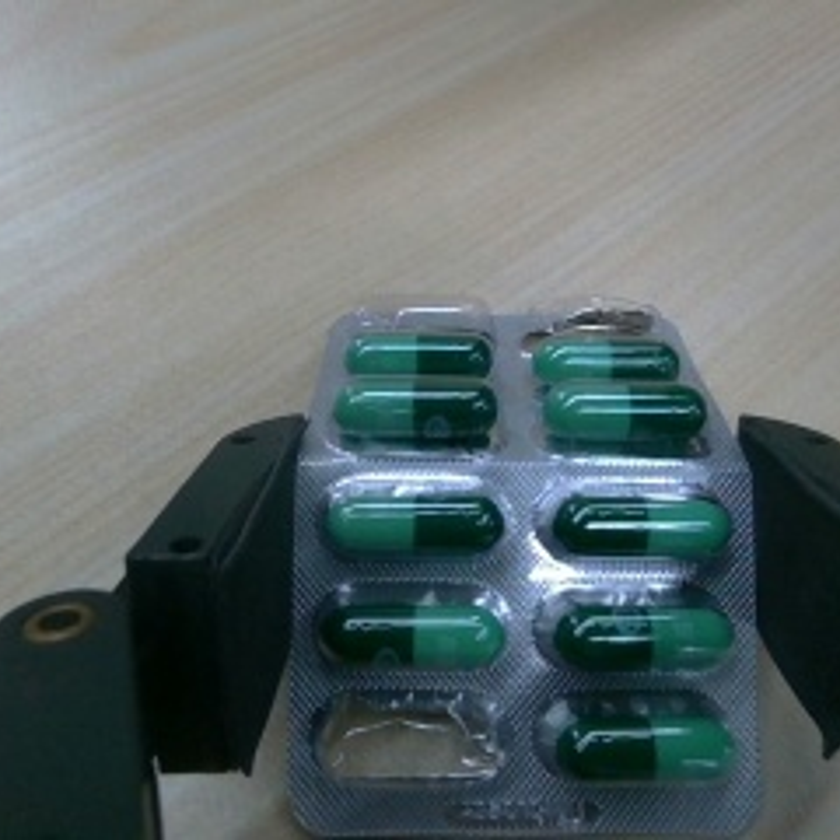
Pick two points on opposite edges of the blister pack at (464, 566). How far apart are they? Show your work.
True size ≈ 5.2 cm
Endpoints: (295, 566), (750, 566)
Apparent size = 750 - 295 = 455 px
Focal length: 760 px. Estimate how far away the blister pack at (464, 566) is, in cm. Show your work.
Distance from the camera = focal length × true size / apparent size = 760 × 5.2 / 455 = 8.7 cm
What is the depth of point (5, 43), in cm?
16.4
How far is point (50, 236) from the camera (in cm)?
13.8
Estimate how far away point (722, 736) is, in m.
0.08
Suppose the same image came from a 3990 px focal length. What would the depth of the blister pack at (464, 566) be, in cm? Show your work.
Distance from the camera = focal length × true size / apparent size = 3990 × 5.2 / 455 = 45.6 cm
